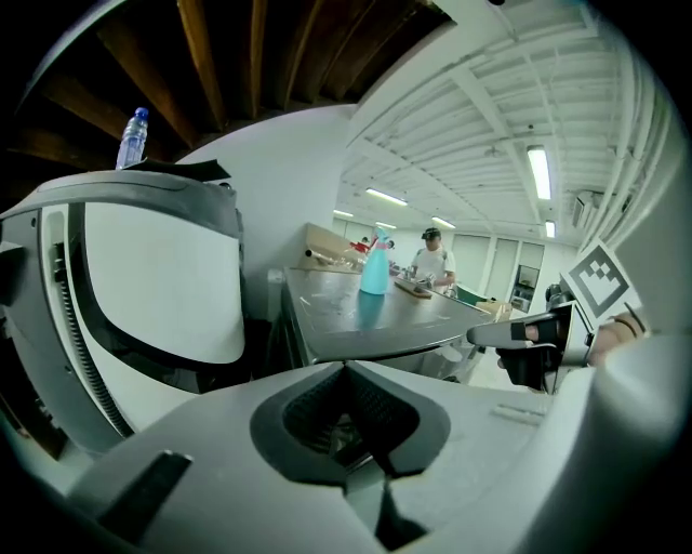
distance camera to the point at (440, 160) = 206 cm
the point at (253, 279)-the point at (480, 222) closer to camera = the point at (253, 279)
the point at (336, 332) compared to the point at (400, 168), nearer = the point at (336, 332)
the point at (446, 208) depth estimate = 384 cm
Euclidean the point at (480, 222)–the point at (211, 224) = 577 cm
